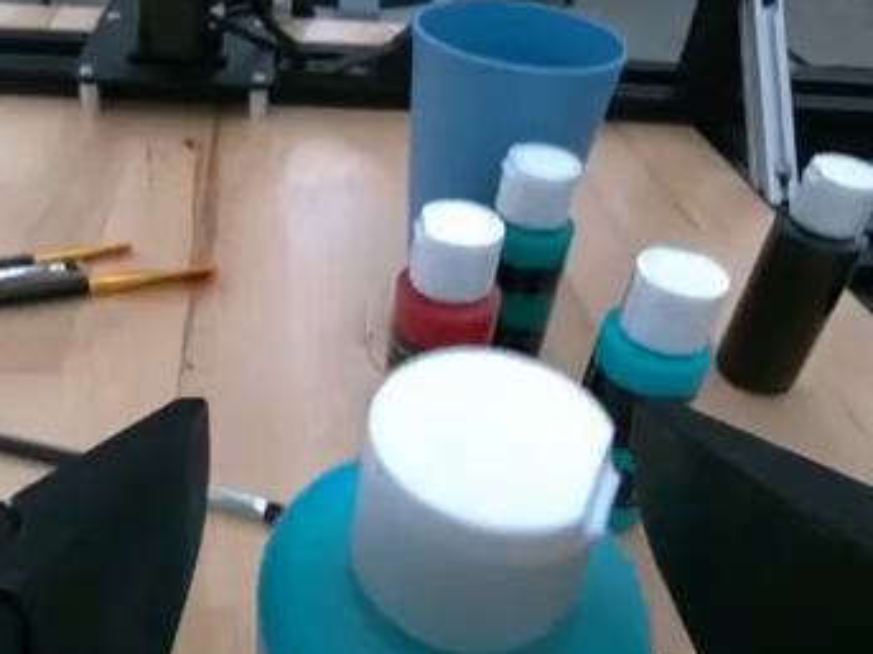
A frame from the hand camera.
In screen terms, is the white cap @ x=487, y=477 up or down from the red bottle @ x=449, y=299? down
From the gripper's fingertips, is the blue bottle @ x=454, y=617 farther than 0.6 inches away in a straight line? yes
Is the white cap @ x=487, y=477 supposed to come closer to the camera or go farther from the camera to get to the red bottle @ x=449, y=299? farther
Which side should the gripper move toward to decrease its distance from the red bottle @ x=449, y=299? right
